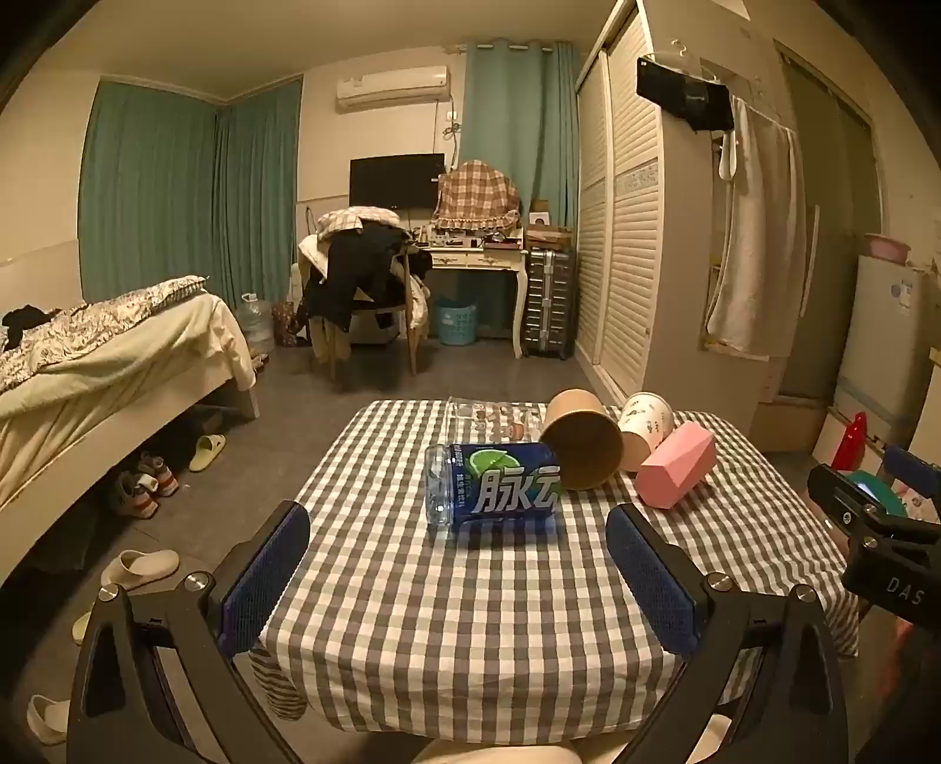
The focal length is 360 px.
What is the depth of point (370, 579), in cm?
24.8
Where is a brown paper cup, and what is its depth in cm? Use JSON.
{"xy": [580, 431], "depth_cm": 37.7}
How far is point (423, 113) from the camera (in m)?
2.114
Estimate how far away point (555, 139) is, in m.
2.072
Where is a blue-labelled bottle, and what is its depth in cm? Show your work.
Pixel: (471, 481)
Edge pixels: (425, 485), (560, 481)
Span in the image = √((560 − 425)² + (485 − 481)²) = 135 px
Real span ≈ 10.9 cm
Distance = focal length × real span / span in the image = 360 × 10.9 / 135 = 29.1 cm
